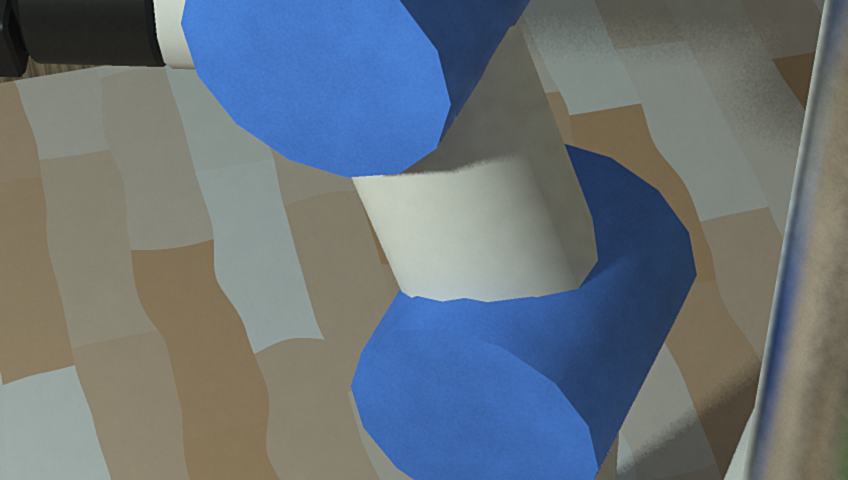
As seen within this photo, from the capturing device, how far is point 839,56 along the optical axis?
58.2 cm

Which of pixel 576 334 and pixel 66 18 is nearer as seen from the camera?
pixel 576 334

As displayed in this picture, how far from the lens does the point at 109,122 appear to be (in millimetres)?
1077

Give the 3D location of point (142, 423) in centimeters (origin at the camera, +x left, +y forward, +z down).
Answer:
(10.4, 96.1, 6.8)

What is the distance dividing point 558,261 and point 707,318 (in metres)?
0.27

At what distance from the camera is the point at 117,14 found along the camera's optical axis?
0.79m

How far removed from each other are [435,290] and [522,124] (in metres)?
0.06

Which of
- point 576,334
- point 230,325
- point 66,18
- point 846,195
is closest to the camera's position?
point 846,195

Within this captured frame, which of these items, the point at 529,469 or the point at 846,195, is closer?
the point at 846,195

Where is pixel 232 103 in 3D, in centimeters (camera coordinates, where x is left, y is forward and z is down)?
(5.2, 70.0, -3.7)

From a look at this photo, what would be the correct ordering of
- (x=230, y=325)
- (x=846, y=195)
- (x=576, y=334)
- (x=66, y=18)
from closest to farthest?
1. (x=846, y=195)
2. (x=576, y=334)
3. (x=66, y=18)
4. (x=230, y=325)

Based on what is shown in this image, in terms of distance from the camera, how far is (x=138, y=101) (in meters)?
1.09

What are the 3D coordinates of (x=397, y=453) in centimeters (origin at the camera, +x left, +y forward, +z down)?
(0.8, 77.5, 6.4)

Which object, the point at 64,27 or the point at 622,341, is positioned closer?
the point at 622,341

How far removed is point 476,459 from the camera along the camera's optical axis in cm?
76.1

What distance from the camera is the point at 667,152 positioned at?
1.06m

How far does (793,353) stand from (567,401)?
93 mm

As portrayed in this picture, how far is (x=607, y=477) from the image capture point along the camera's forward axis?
80.5 centimetres

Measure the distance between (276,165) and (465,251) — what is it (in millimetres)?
344

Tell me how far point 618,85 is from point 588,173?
12.80 inches

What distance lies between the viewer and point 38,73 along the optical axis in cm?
234.0

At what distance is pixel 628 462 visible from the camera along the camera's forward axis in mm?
946

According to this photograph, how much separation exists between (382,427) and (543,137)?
0.349 ft
